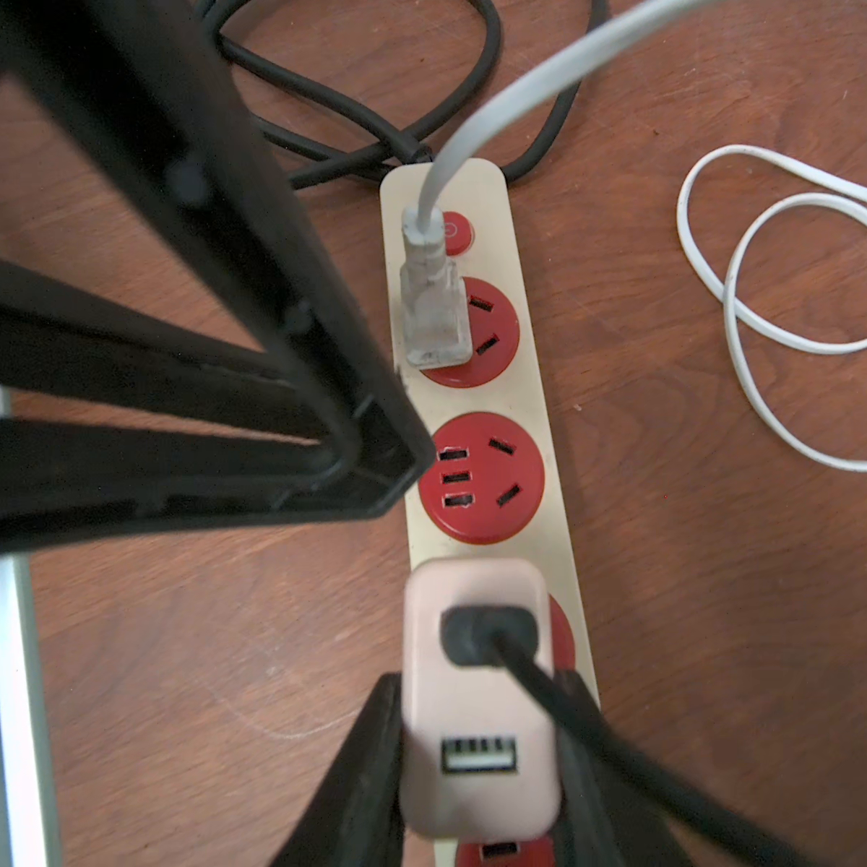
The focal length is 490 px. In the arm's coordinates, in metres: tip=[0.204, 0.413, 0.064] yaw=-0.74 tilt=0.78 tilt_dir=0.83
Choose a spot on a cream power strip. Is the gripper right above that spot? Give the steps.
Cream power strip: at (479, 507)
Spot straight below the gripper: (485, 703)
Error right in the image ~ -0.002 m
Error up in the image ~ 0.040 m
Image right, in the arm's axes = (cos(yaw), sin(yaw)) = (cos(-0.74), sin(-0.74)) = (0.738, -0.674)
Image up, in the arm's axes = (-sin(yaw), cos(yaw)) = (0.674, 0.738)
Move = error right * image right + error up * image up = -0.002 * (0.738, -0.674) + 0.040 * (0.674, 0.738) = (0.025, 0.031) m
New position = tip + move = (0.204, 0.413) + (0.025, 0.031) = (0.229, 0.444) m
Distance to move = sqrt(0.025**2 + 0.031**2) = 0.040 m
Lined up (within 0.02 m)? 0.040 >= 0.02, so no
